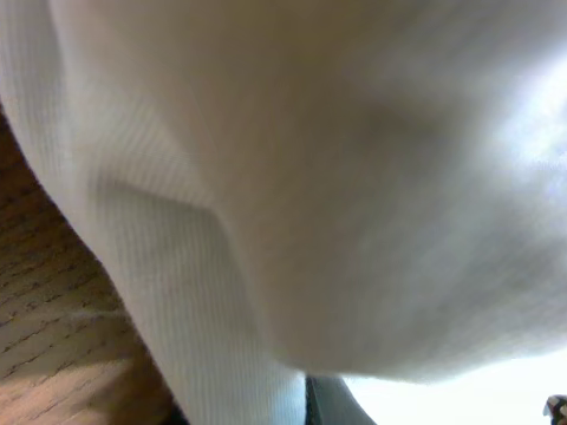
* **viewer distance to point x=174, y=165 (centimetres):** 7
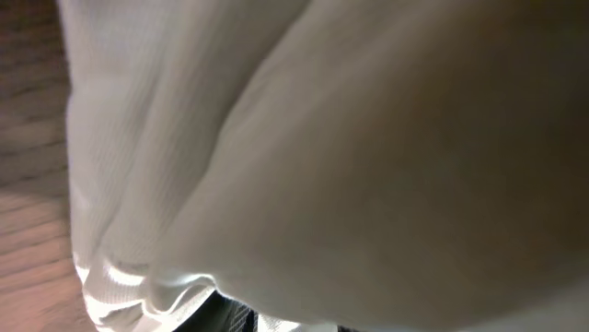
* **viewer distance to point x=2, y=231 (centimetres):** 7
